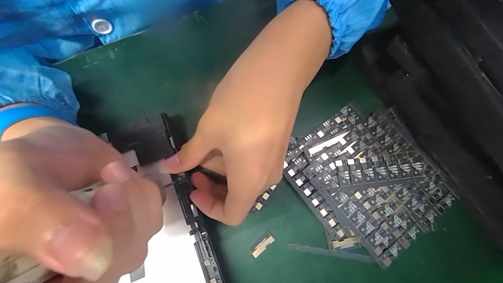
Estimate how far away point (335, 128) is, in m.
0.221
